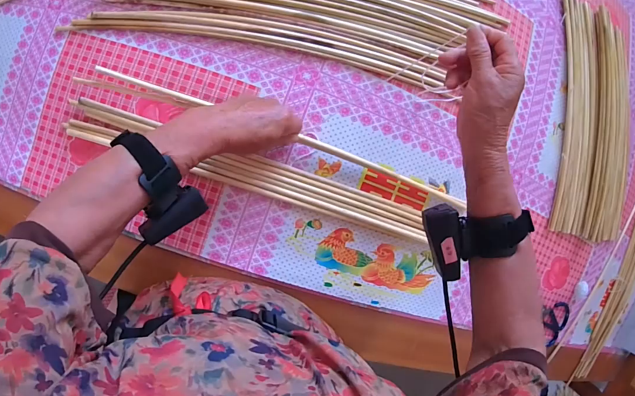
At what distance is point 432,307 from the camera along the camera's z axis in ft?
1.809

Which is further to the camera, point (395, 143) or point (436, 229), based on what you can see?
point (395, 143)

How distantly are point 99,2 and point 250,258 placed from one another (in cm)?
41.8

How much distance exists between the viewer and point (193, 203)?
33.0 cm

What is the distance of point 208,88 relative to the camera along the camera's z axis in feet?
1.408

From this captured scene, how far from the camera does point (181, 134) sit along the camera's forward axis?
0.306m

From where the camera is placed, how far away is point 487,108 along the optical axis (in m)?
0.278

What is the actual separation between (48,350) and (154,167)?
174mm

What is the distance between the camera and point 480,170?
29.9cm

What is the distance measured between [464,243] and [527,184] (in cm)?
33.0

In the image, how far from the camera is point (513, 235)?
11.26 inches

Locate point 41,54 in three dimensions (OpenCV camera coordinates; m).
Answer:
(-0.382, -0.207, 0.365)

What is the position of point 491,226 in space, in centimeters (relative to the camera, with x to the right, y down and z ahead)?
(15.8, 2.5, 30.0)

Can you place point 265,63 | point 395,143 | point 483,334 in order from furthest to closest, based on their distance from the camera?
point 395,143
point 265,63
point 483,334

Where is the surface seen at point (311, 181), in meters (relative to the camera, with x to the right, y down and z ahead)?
(-0.008, -0.022, 0.469)

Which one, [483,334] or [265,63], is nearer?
[483,334]

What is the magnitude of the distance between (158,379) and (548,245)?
0.681m

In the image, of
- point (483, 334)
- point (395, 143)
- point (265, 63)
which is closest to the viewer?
point (483, 334)

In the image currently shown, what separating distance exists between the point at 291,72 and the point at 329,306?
33.2 centimetres

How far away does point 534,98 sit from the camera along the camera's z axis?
1.744ft

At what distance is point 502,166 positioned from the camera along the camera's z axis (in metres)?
0.292

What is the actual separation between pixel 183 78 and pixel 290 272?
29.6 centimetres
